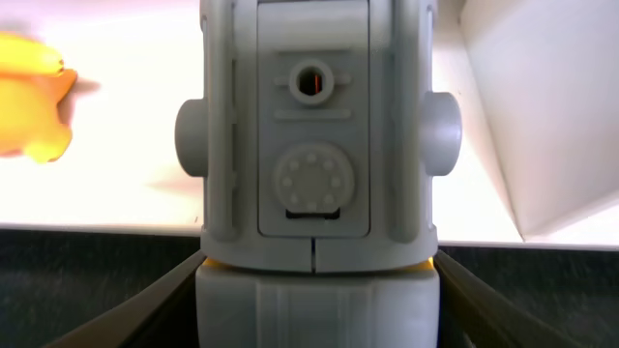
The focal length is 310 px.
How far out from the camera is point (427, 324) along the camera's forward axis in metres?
0.070

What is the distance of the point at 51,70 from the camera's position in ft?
0.501

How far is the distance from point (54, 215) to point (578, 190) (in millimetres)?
248

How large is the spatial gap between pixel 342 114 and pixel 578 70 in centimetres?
12.2

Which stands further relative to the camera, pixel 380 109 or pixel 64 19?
pixel 64 19

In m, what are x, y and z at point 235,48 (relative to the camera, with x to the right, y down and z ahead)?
(-0.015, -0.029, 0.072)

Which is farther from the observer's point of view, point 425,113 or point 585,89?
point 585,89

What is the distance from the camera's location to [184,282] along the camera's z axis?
76 millimetres

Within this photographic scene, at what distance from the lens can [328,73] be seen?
2.69 inches

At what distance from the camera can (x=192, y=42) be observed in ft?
0.740

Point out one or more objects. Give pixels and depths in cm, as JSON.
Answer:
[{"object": "robot toy", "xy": [314, 145], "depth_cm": 6.8}]

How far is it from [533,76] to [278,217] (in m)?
0.157

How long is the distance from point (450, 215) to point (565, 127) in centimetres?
6.1

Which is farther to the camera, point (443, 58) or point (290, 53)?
point (443, 58)

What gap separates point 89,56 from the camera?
22.3 cm

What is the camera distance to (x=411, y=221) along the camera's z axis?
0.067 meters

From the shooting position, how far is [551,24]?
0.468 ft

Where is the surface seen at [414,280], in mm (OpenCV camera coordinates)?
(25, 24, 70)
